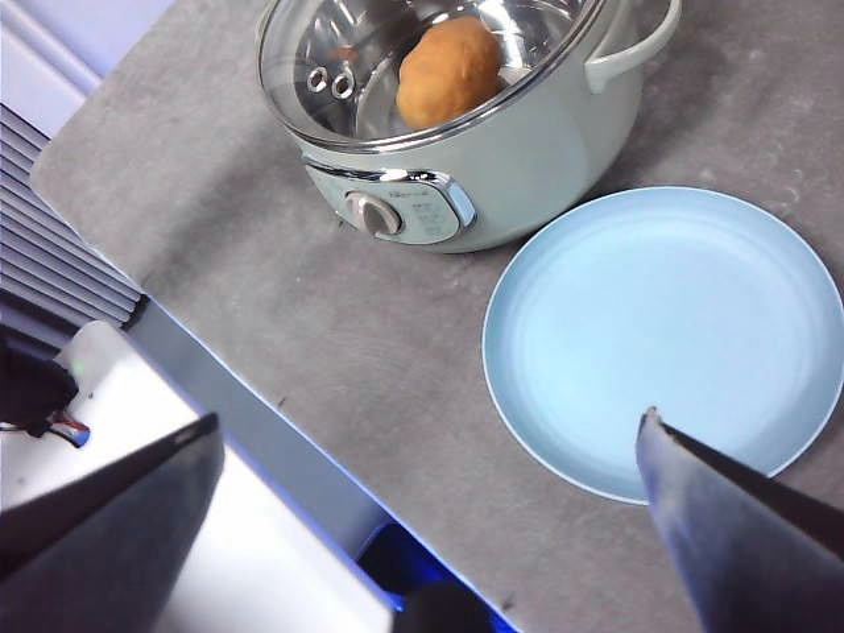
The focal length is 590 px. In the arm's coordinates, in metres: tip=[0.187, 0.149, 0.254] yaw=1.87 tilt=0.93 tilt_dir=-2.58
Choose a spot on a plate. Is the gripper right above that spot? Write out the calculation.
Plate: pixel (666, 336)
Spot straight below the gripper: (569, 565)
Offset right in the image ≈ 0.075 m
Offset up in the image ≈ 0.127 m
Image right, in the arm's axes = (cos(yaw), sin(yaw)) = (cos(1.87), sin(1.87)) = (-0.295, 0.956)
Image up, in the arm's axes = (-sin(yaw), cos(yaw)) = (-0.956, -0.295)
Move = offset right × image right + offset up × image up = 0.075 × (-0.295, 0.956) + 0.127 × (-0.956, -0.295) = (-0.144, 0.034) m
Target = tip + move = (0.187, 0.149) + (-0.144, 0.034) = (0.043, 0.183) m
Length of the move = √((-0.144)² + 0.034²) = 0.148 m
Lined up (within 0.02 m)? 0.148 ≥ 0.02, so no
